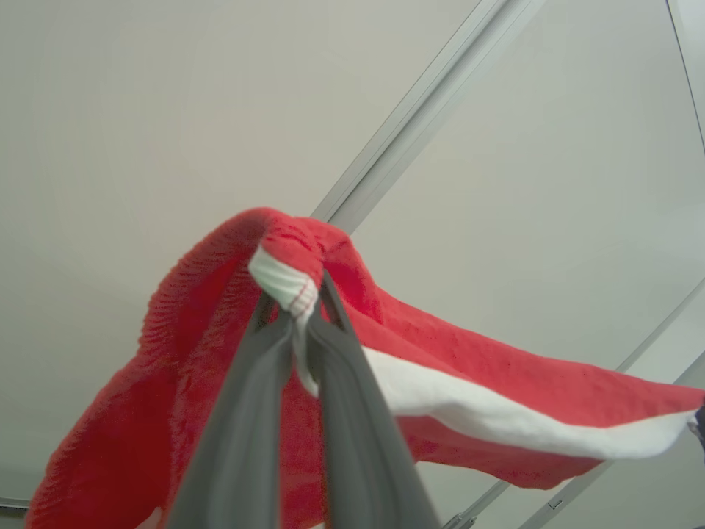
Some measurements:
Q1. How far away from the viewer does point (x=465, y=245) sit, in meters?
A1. Its depth is about 0.622 meters.

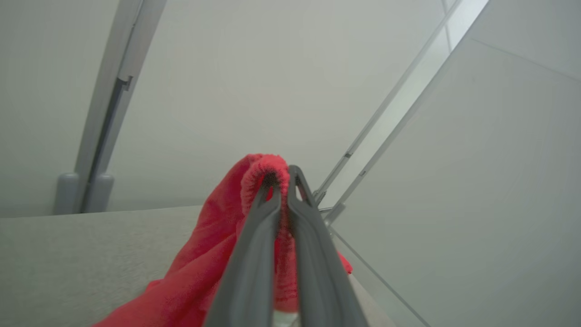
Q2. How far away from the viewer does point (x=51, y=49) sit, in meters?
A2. Its depth is about 0.362 meters.

